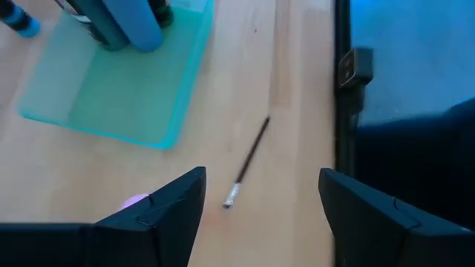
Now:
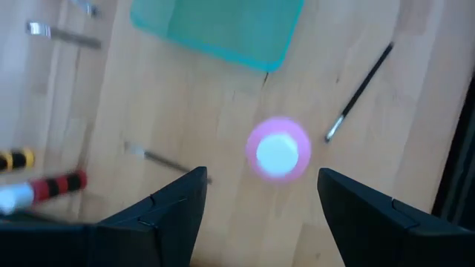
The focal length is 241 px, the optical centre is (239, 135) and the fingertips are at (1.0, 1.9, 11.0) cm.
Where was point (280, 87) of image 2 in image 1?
[178, 161]
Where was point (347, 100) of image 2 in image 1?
[240, 168]
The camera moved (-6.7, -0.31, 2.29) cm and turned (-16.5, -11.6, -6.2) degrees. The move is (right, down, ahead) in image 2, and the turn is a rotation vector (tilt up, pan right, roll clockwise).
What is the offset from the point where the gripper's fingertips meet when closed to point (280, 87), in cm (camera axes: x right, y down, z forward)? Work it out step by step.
Same point in image 1: (178, 161)
Lens distortion: small
With the camera's turn undone = (178, 161) rotated by (16.5, 11.6, 6.2) degrees = (229, 87)
Shift in x = 229 - 280 = -51 px
Pixels from centre = 229 - 239 = -10 px
Depth = (focal length * move right - pixels from centre * move ahead) / shift = (241 * (-6.7) - (-10) * 2.29) / (-51) = (-1614.7 - (-22.9)) / (-51) = -1591.8 / (-51) = 31.2 cm
Right of the camera = (x - centre x) * depth / focal length = (280 - 239) * 31.2 / 241 = 5.3 cm
Down from the camera = (y - centre y) * depth / focal length = (87 - 135) * 31.2 / 241 = -6.2 cm
Offset = (right, down, depth) - fingertips = (5.3, -6.2, 31.2) - (1.0, 1.9, 11.0) = (4.3, -8.1, 20.2) cm
If I closed now, would that point be between the fingertips? no
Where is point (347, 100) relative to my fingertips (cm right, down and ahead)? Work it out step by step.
Same point in image 1: (240, 168)
Lens distortion: small
With the camera's turn undone = (240, 168) rotated by (16.5, 11.6, 6.2) degrees = (290, 101)
Shift in x = 290 - 347 = -57 px
Pixels from centre = 290 - 239 = 51 px
Depth = (focal length * move right - pixels from centre * move ahead) / shift = (241 * (-6.7) - 51 * 2.29) / (-57) = (-1614.7 - 116.79) / (-57) = -1731.49 / (-57) = 30.4 cm
Right of the camera = (x - centre x) * depth / focal length = (347 - 239) * 30.4 / 241 = 13.6 cm
Down from the camera = (y - centre y) * depth / focal length = (100 - 135) * 30.4 / 241 = -4.4 cm
Offset = (right, down, depth) - fingertips = (13.6, -4.4, 30.4) - (1.0, 1.9, 11.0) = (12.6, -6.3, 19.4) cm
If I closed now, would that point be between the fingertips? no
